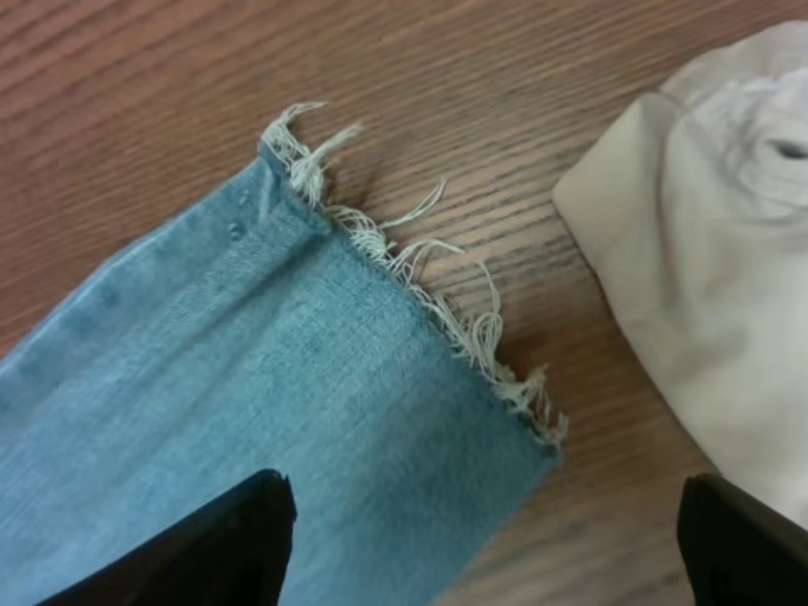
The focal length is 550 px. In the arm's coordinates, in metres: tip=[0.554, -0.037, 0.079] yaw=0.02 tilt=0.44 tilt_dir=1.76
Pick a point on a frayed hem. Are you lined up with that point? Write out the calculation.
Frayed hem: pixel (473, 334)
Where the gripper would land: (505, 408)
Offset right in the picture ~ -0.011 m
Offset up in the picture ~ 0.023 m
Picture right, in the arm's axes = (cos(yaw), sin(yaw)) = (cos(0.02), sin(0.02)) = (1.000, 0.020)
Picture up, in the arm's axes = (-sin(yaw), cos(yaw)) = (-0.020, 1.000)
Move = offset right * picture right + offset up * picture up = -0.011 * (1.000, 0.020) + 0.023 * (-0.020, 1.000) = (-0.011, 0.023) m
Goal = tip + move = (0.554, -0.037) + (-0.011, 0.023) = (0.543, -0.014) m
Distance to move = sqrt((-0.011)**2 + 0.023**2) = 0.025 m
Lined up (within 0.02 m)? 0.025 >= 0.02, so no
